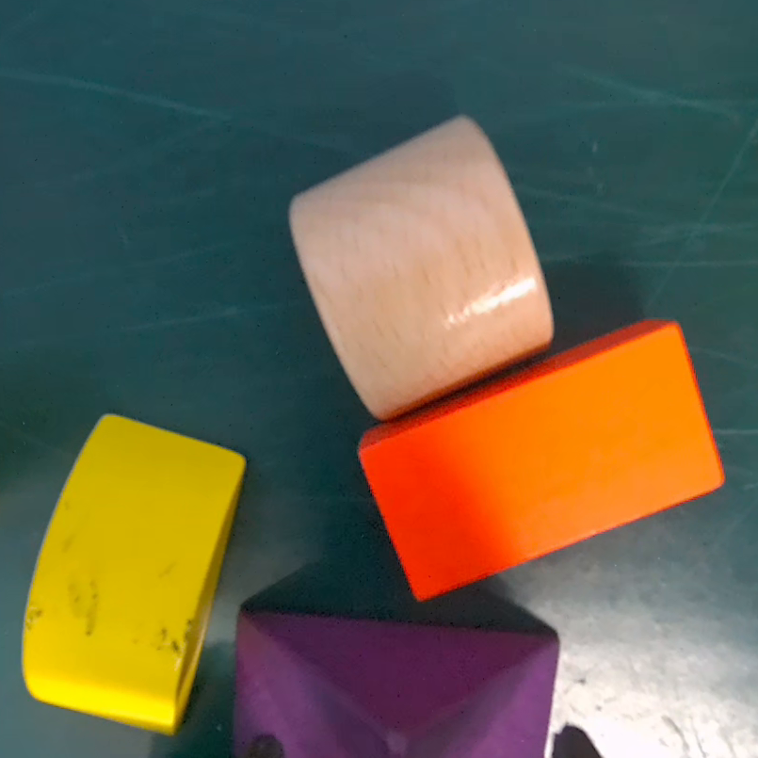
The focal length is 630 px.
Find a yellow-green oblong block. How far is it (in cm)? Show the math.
Location: (140, 522)
Edges: (42, 548), (213, 594)
Size in the image = √((213 − 42)² + (594 − 548)²) = 177 px
Real size ≈ 2.7 cm
Depth = focal length × real size / size in the image = 630 × 2.7 / 177 = 9.6 cm
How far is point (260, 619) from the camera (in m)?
0.111
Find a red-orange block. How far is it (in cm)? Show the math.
Location: (573, 447)
Edges: (384, 518), (700, 397)
Size in the image = √((700 − 384)² + (518 − 397)²) = 338 px
Real size ≈ 5.0 cm
Depth = focal length × real size / size in the image = 630 × 5.0 / 338 = 9.3 cm
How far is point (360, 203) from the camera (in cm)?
9.0
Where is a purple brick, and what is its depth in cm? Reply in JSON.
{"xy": [404, 714], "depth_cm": 9.1}
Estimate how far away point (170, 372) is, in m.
0.109
